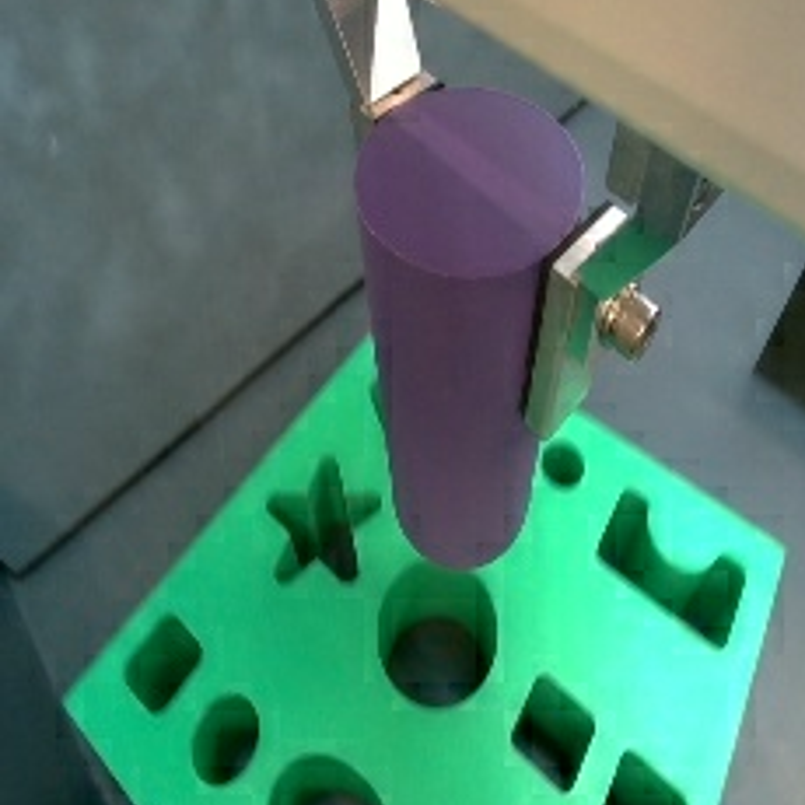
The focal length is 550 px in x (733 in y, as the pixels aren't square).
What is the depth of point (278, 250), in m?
0.38
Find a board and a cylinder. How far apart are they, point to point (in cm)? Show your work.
Board: at (579, 614), depth ≈ 24.2 cm
Cylinder: at (467, 316), depth ≈ 11.3 cm
Difference across the image ≈ 9.6 cm
Depth difference = 24.2 - 11.3 = 12.9 cm
Straight-line distance = sqrt(difference across the image^2 + depth difference^2) = sqrt(9.6^2 + 12.9^2) = 16.1 cm
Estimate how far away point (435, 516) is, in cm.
16.9
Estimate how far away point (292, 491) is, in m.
0.27
